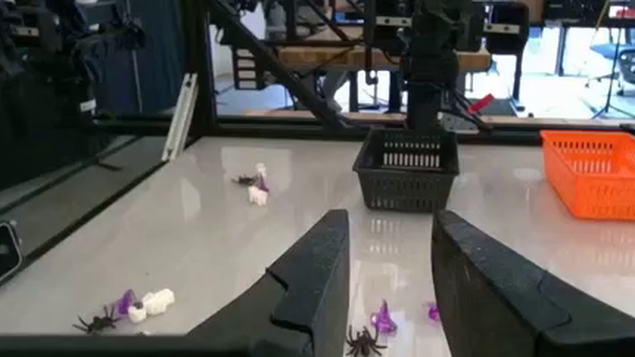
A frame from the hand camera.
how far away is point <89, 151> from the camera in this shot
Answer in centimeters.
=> 84.2 cm
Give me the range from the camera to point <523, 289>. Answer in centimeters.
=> 6.9 cm
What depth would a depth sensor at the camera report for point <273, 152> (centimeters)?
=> 69.7 cm
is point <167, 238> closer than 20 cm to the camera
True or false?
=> False
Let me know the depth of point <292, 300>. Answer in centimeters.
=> 6.7 cm
